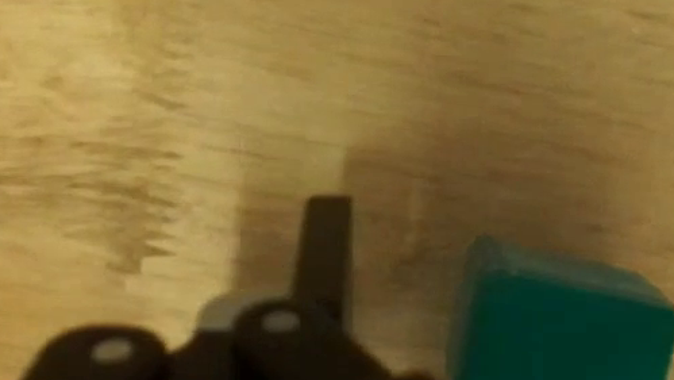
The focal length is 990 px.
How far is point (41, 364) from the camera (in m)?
0.109
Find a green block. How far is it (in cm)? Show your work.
Pixel: (567, 345)
Edges: (456, 318), (668, 369)
Apparent size = √((668 - 456)² + (369 - 318)²) = 218 px
Real size ≈ 3.6 cm
Depth = focal length × real size / apparent size = 990 × 3.6 / 218 = 16.3 cm
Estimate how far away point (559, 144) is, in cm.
19.0
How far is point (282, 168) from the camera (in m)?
0.193
